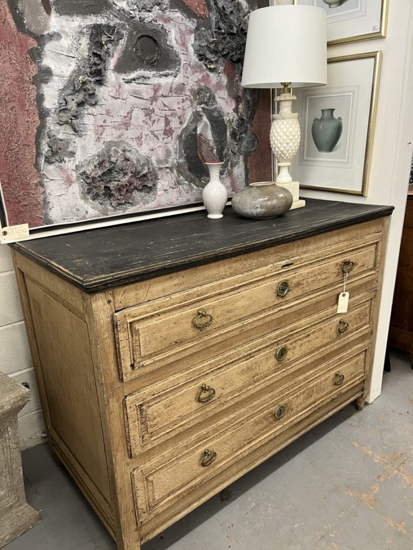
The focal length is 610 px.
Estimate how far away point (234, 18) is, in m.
2.262
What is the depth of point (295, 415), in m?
2.218
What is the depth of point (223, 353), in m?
1.900
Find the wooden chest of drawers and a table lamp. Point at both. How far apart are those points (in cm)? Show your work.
Wooden chest of drawers: at (195, 350), depth: about 181.7 cm
Table lamp: at (286, 69), depth: about 211.3 cm
Offset across the image: about 99.1 cm
Depth offset = 211.3 - 181.7 = 29.6 cm
Distance = sqrt(offset across the image^2 + depth offset^2) = sqrt(99.1^2 + 29.6^2) = 103.4 cm
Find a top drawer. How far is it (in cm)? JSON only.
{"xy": [225, 311], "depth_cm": 185.3}
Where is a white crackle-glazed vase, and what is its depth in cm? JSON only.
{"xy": [214, 192], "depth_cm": 214.9}
